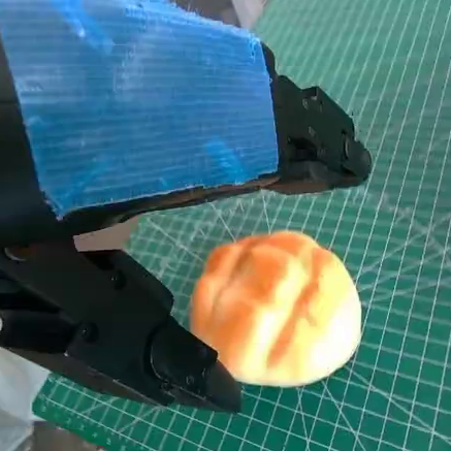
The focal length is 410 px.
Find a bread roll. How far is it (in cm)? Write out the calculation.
Pixel: (278, 307)
Endpoints: (190, 309), (360, 309)
Span in the image = 360 - 190 = 170 px
True span: about 7.6 cm
Distance from the camera = focal length * true span / span in the image = 410 * 7.6 / 170 = 18.3 cm
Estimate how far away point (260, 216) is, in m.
0.245
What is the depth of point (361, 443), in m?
0.169
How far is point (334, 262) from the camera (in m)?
0.182
